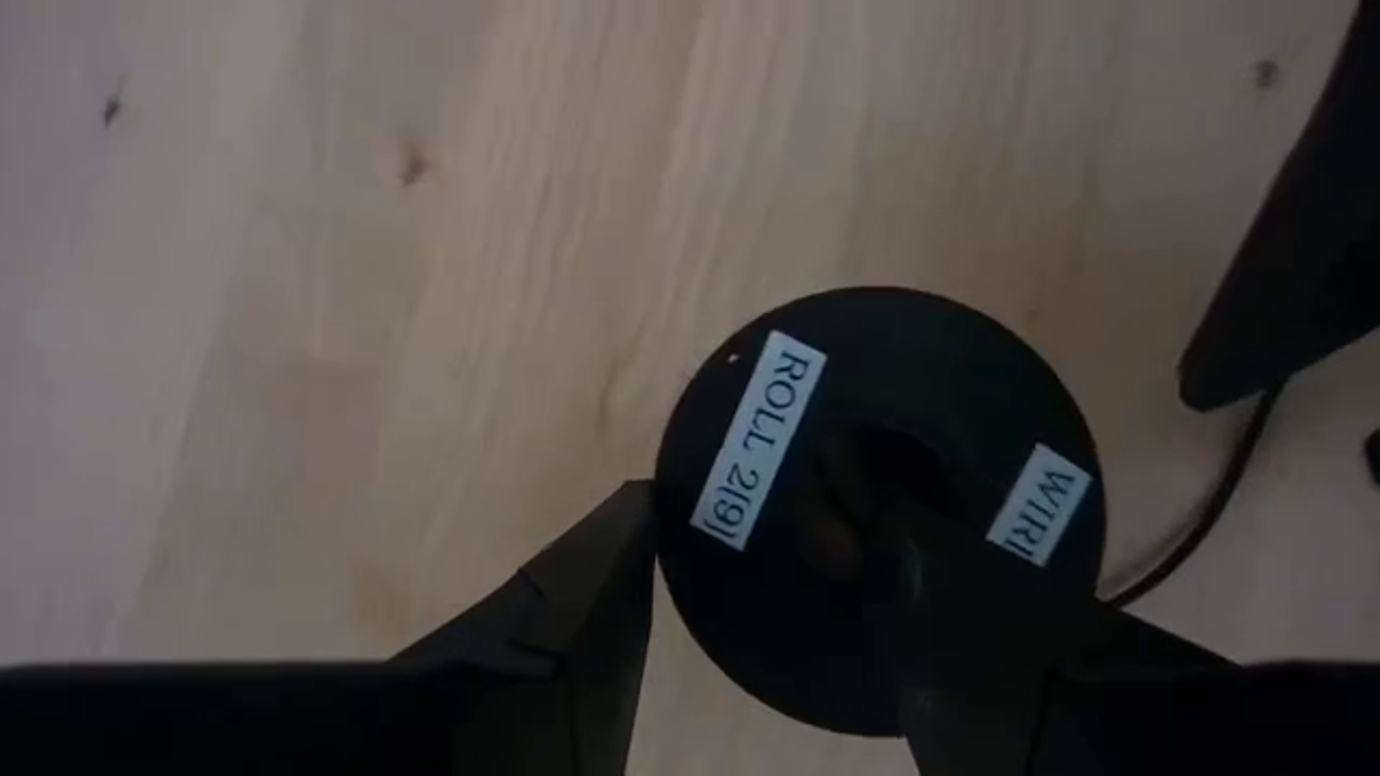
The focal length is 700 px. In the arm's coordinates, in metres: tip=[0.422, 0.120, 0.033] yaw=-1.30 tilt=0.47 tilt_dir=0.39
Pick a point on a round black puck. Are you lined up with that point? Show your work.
Round black puck: at (861, 389)
Spot straight below the gripper: (759, 515)
Offset right in the picture ≈ 0.017 m
Offset up in the picture ≈ 0.020 m
Picture right, in the arm's axes = (cos(yaw), sin(yaw)) = (cos(-1.30), sin(-1.30)) = (0.267, -0.964)
Picture up, in the arm's axes = (-sin(yaw), cos(yaw)) = (0.964, 0.267)
Move = offset right × picture right + offset up × picture up = 0.017 × (0.267, -0.964) + 0.020 × (0.964, 0.267) = (0.024, -0.011) m
Target = tip + move = (0.422, 0.120) + (0.024, -0.011) = (0.446, 0.109) m
Length of the move = √(0.024² + (-0.011)²) = 0.026 m
Lined up (within 0.02 m)? 0.026 ≥ 0.02, so no
